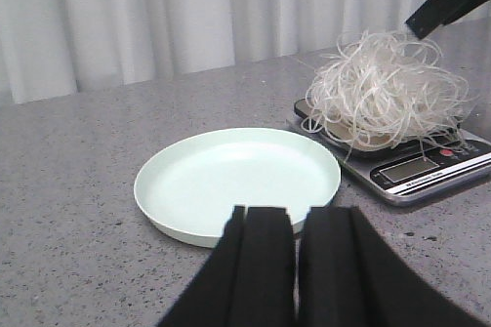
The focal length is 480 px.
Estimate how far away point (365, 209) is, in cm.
41.6
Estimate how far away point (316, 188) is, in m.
0.435
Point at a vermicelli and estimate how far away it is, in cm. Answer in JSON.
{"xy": [387, 92], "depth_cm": 43.0}
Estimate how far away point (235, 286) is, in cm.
8.4
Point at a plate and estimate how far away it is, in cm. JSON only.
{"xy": [237, 183], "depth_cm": 45.1}
